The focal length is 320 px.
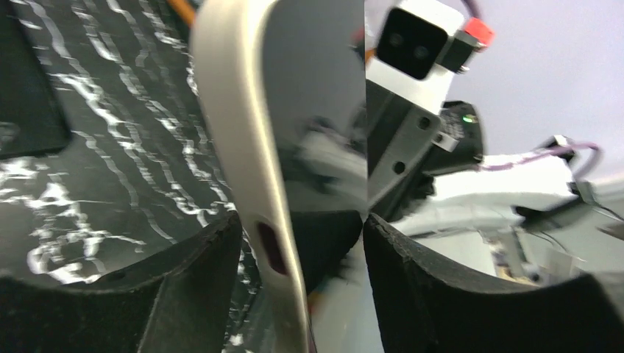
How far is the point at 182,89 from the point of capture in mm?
428

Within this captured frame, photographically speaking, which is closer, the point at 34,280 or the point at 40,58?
the point at 34,280

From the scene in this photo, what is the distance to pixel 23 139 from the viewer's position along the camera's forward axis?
0.254 metres

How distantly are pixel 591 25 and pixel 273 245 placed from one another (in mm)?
716

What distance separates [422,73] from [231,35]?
0.582 feet

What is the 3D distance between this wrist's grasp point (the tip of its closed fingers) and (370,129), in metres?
0.081

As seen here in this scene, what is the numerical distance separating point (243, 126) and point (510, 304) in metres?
0.058

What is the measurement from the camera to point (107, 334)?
5.5 cm

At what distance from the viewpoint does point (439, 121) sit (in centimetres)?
19.2

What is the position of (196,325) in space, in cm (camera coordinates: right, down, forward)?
(-3.1, 4.2, 9.1)

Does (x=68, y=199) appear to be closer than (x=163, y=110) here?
Yes

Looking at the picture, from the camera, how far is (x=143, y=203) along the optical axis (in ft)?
1.088

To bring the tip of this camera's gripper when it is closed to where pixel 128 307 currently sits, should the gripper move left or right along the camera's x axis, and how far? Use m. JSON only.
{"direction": "left", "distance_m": 0.029}

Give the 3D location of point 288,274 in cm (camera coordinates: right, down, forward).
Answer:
(-0.5, 2.8, 9.4)

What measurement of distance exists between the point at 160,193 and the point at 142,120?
0.087 m

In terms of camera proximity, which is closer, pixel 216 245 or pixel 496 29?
pixel 216 245

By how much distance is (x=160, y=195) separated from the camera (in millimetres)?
352

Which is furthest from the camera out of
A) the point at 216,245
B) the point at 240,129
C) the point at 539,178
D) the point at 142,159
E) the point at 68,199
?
the point at 539,178

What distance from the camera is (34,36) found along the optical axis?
288mm

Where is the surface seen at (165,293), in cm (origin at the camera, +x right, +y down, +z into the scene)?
(-3.1, 2.5, 7.0)

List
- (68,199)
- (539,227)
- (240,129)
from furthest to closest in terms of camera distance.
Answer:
(539,227)
(68,199)
(240,129)

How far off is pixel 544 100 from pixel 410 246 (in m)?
0.699

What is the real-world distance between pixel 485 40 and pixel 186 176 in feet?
1.098

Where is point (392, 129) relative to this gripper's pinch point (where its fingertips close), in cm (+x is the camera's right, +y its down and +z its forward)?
(5.6, -4.8, 4.7)

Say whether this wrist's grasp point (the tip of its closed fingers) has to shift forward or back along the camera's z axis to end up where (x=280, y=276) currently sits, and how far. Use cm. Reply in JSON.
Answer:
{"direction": "back", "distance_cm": 5.4}

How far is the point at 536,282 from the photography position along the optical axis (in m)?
0.783

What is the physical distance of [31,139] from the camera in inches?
10.19
